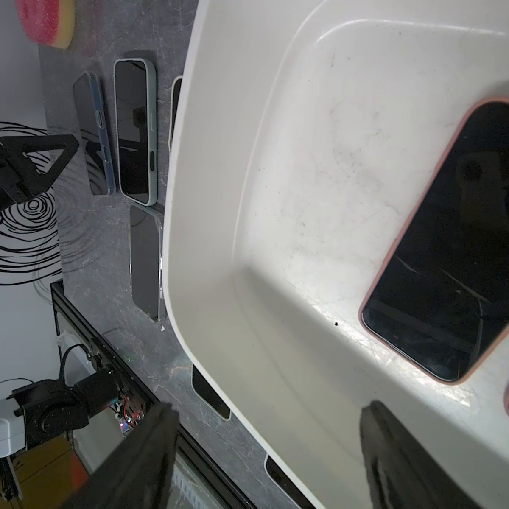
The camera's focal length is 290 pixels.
alignment offset from the tool axis to the phone at [134, 71]: 153 millimeters left / 116 millimeters up.
sensor-to-phone at [134, 71] distance: 318 millimeters.
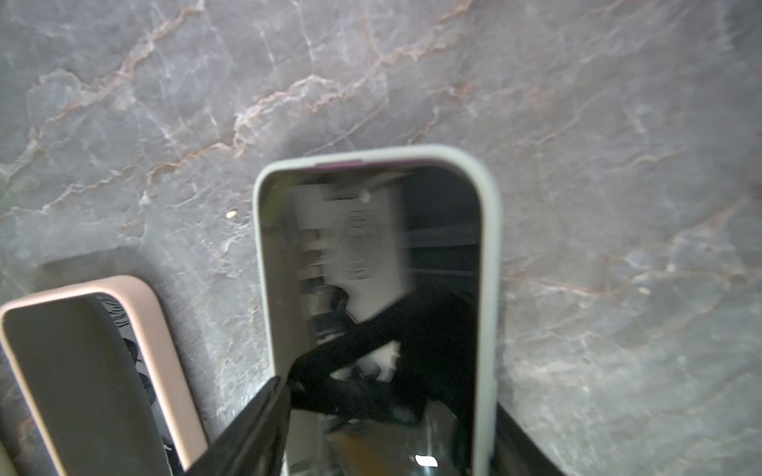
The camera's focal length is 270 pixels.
sensor-to-phone at [88, 348] distance: 114 millimeters.
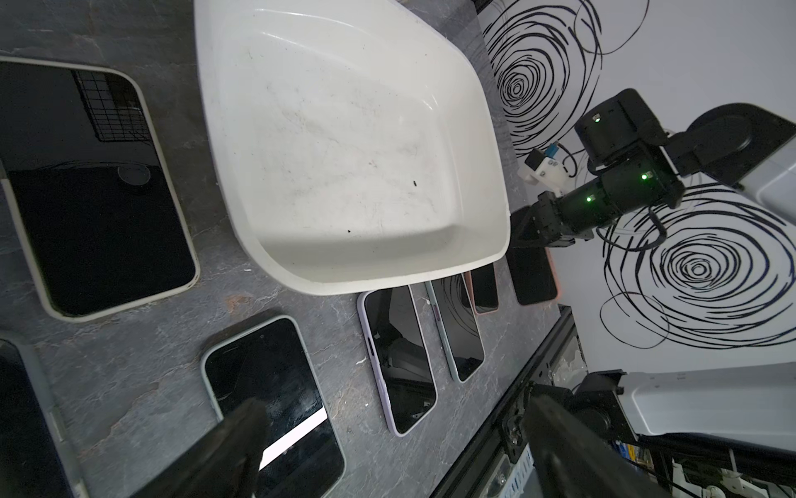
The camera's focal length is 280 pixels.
sensor-to-slim rectangular phone at [452, 306] distance: 388 millimeters.
